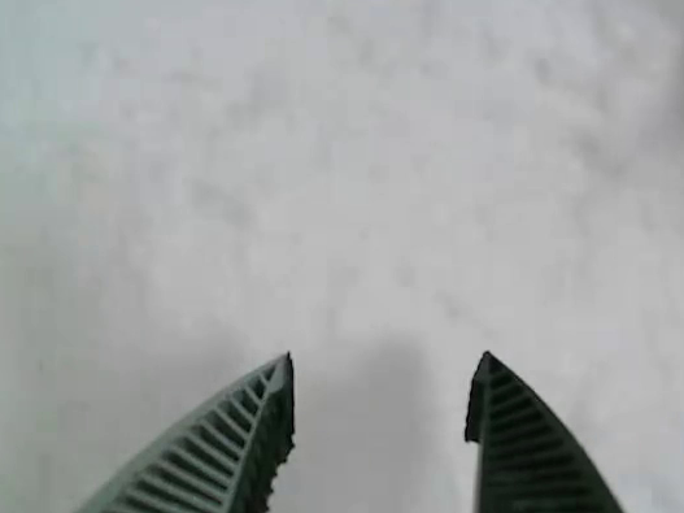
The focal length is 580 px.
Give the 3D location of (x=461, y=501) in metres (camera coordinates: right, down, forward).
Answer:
(0.028, 0.058, 0.139)

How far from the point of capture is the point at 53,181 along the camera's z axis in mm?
178

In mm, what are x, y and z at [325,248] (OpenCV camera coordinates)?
(-5, -2, 159)

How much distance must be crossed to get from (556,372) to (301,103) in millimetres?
100

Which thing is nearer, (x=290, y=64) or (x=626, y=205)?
(x=626, y=205)

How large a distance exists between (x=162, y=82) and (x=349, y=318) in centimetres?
9.4

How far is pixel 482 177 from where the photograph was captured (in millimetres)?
157

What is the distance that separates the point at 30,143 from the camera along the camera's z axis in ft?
0.598

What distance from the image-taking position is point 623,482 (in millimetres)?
135

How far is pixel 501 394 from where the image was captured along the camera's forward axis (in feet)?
0.355

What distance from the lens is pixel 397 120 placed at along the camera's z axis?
16.5cm

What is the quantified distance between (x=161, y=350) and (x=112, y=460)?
0.031 meters

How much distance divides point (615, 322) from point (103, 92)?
16.1 centimetres

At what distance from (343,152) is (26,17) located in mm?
121

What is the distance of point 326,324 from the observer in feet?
0.504

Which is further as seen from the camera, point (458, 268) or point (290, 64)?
point (290, 64)

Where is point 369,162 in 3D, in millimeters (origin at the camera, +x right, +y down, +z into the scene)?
(8, -26, 163)

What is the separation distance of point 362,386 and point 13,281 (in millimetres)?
108

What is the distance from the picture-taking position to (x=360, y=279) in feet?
0.509

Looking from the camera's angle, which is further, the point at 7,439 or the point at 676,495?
the point at 7,439

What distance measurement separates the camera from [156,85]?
0.592ft
